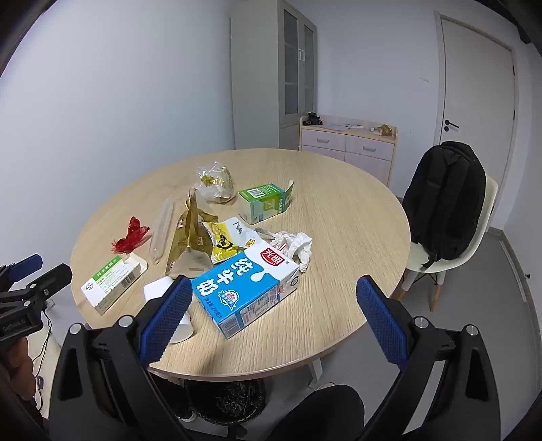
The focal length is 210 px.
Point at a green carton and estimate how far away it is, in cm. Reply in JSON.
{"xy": [260, 203], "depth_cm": 35.6}
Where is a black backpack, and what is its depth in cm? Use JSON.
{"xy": [443, 201], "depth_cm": 58.0}
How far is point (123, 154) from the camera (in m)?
0.82
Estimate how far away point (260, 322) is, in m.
0.21
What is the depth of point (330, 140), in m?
1.54
